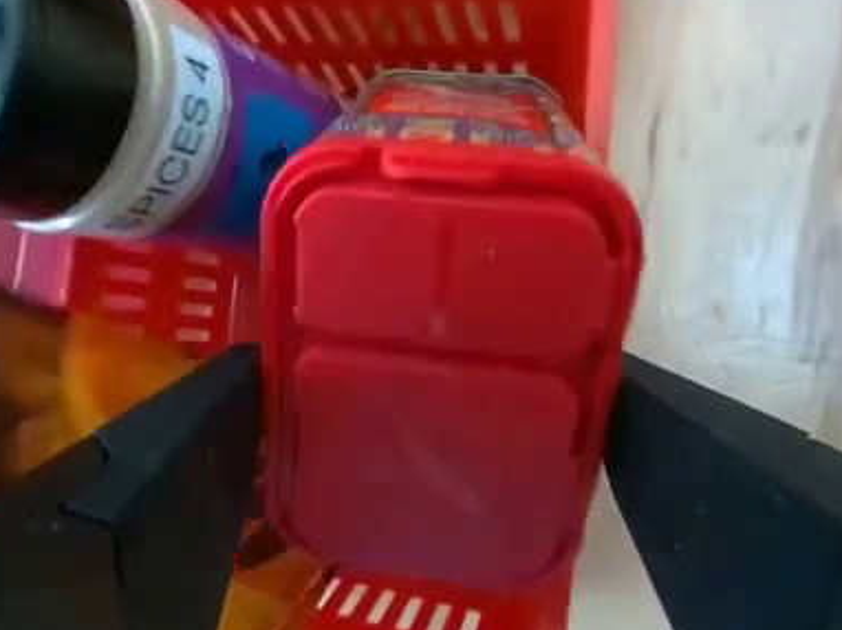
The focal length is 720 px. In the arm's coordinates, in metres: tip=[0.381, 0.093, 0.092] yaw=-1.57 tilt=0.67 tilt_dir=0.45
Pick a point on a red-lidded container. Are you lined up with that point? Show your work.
Red-lidded container: pixel (448, 324)
Going straight down, the gripper lands at: (429, 376)
Gap right in the picture ≈ 0.007 m
Gap up in the picture ≈ 0.005 m
Picture right, in the arm's axes = (cos(yaw), sin(yaw)) = (cos(-1.57), sin(-1.57)) = (0.001, -1.000)
Picture up, in the arm's axes = (-sin(yaw), cos(yaw)) = (1.000, 0.001)
Move = gap right × picture right + gap up × picture up = 0.007 × (0.001, -1.000) + 0.005 × (1.000, 0.001) = (0.005, -0.007) m
New position = tip + move = (0.381, 0.093) + (0.005, -0.007) = (0.386, 0.086) m
Length of the move = √(0.005² + (-0.007)²) = 0.009 m
Lined up (within 0.02 m)? 0.009 < 0.02, so yes
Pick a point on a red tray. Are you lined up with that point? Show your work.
Red tray: pixel (536, 12)
Going straight down, the gripper lands at: (429, 376)
Gap right in the picture ≈ 0.018 m
Gap up in the picture ≈ 0.074 m
Picture right, in the arm's axes = (cos(yaw), sin(yaw)) = (cos(-1.57), sin(-1.57)) = (0.001, -1.000)
Picture up, in the arm's axes = (-sin(yaw), cos(yaw)) = (1.000, 0.001)
Move = gap right × picture right + gap up × picture up = 0.018 × (0.001, -1.000) + 0.074 × (1.000, 0.001) = (0.074, -0.018) m
New position = tip + move = (0.381, 0.093) + (0.074, -0.018) = (0.455, 0.075) m
Length of the move = √(0.074² + (-0.018)²) = 0.076 m
Lined up (within 0.02 m)? 0.076 ≥ 0.02, so no
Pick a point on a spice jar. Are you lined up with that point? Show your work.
Spice jar: pixel (40, 69)
Going straight down, the gripper lands at: (429, 376)
Gap right in the picture ≈ -0.043 m
Gap up in the picture ≈ 0.039 m
Picture right, in the arm's axes = (cos(yaw), sin(yaw)) = (cos(-1.57), sin(-1.57)) = (0.001, -1.000)
Picture up, in the arm's axes = (-sin(yaw), cos(yaw)) = (1.000, 0.001)
Move = gap right × picture right + gap up × picture up = -0.043 × (0.001, -1.000) + 0.039 × (1.000, 0.001) = (0.039, 0.043) m
New position = tip + move = (0.381, 0.093) + (0.039, 0.043) = (0.420, 0.136) m
Length of the move = √(0.039² + 0.043²) = 0.058 m
Lined up (within 0.02 m)? 0.058 ≥ 0.02, so no
